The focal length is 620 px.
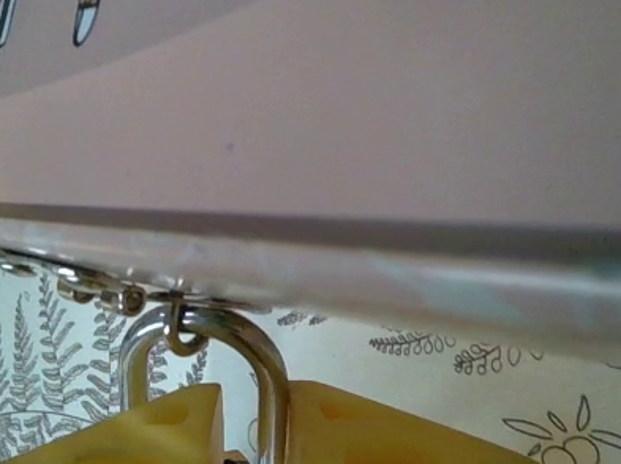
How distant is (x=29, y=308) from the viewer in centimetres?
22.3

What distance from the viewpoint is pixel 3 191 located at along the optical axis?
59 millimetres

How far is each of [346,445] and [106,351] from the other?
0.130 m

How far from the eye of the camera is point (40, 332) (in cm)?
21.4

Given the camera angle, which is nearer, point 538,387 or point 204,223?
point 204,223

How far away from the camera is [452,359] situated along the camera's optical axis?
0.385 feet

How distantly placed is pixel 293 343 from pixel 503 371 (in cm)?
4.7

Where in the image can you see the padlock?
(270, 387)

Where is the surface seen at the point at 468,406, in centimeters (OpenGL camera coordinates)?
(2.7, -3.0, -11.4)

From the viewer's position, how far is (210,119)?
0.130ft

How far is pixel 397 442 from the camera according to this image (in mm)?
75

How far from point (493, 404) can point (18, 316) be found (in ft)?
0.603

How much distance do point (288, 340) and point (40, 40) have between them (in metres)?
0.095

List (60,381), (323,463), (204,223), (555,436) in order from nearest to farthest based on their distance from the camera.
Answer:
(204,223), (323,463), (555,436), (60,381)

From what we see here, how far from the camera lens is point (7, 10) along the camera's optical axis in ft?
0.229

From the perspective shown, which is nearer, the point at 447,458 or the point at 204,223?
the point at 204,223

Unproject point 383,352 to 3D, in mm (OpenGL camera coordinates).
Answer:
(14, -24, -126)

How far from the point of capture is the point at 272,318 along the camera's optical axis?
14.6cm
